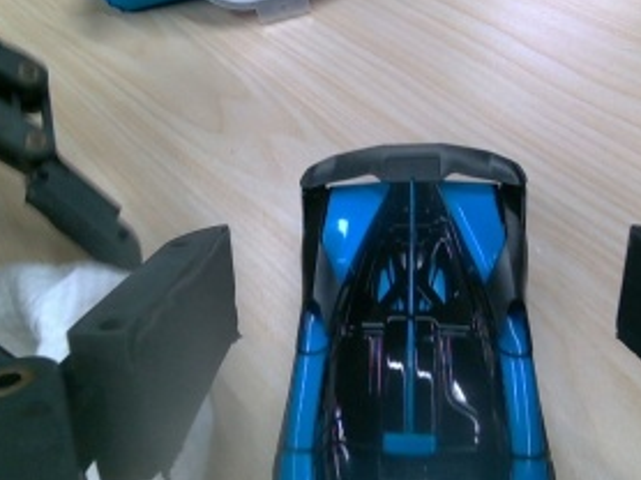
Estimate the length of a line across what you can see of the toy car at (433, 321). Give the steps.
Physical span ≈ 5.9 cm
Opposite edges: (300, 321), (526, 321)
Span in pixels = 526 − 300 = 226 px
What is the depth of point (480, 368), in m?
0.12
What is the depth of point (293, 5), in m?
0.26
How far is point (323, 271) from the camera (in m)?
0.14
